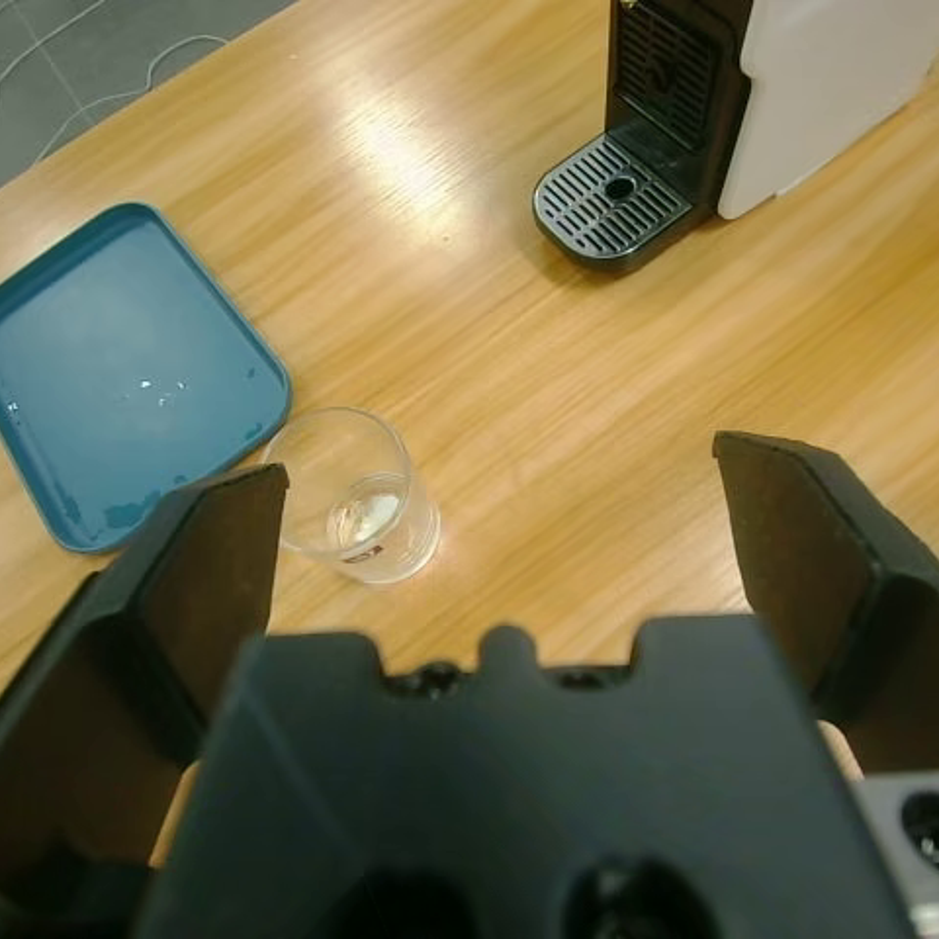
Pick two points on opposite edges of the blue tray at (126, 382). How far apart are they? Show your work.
Physical size ≈ 17.0 cm
Edges: (11, 449), (225, 295)
Size in the image = √((225 − 11)² + (449 − 295)²) = 264 px
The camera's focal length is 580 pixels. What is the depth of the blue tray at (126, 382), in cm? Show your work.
Distance from the camera = focal length × physical size ÷ size in the image = 580 × 17.0 ÷ 264 = 37.3 cm
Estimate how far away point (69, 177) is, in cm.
45.4
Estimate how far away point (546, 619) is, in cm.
31.2
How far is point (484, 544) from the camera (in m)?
0.328
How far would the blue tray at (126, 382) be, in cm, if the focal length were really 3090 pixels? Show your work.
Distance from the camera = focal length × physical size ÷ size in the image = 3090 × 17.0 ÷ 264 = 199.0 cm
